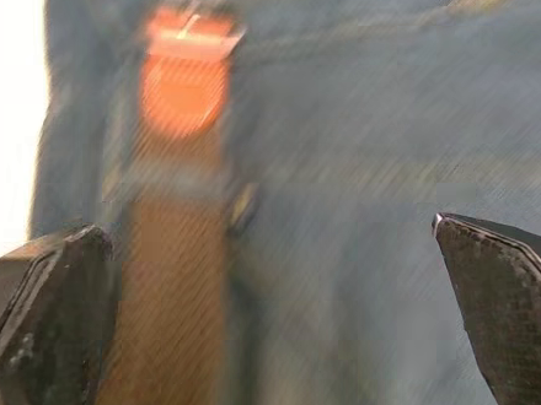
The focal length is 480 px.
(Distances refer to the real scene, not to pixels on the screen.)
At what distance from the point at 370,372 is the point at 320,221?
0.054 meters

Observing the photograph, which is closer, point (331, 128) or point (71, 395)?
point (71, 395)

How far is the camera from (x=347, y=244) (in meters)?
0.176

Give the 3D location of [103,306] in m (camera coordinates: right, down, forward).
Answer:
(-0.034, 0.021, 0.095)

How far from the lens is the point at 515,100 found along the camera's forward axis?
209 mm

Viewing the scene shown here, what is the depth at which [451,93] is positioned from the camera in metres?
0.208

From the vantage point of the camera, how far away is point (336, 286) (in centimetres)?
16.9

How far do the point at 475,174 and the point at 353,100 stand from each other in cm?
5.7

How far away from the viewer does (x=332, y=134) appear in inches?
7.74

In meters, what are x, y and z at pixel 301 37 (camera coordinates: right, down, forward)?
(0.014, -0.075, 0.218)

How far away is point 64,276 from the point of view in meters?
0.073

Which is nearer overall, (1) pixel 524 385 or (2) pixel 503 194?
(1) pixel 524 385

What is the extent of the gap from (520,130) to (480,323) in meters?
0.139

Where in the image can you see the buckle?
(194, 15)

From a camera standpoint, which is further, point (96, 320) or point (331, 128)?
point (331, 128)

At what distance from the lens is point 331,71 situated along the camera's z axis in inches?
8.30

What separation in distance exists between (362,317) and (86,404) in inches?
4.17

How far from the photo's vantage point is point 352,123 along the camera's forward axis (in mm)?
200
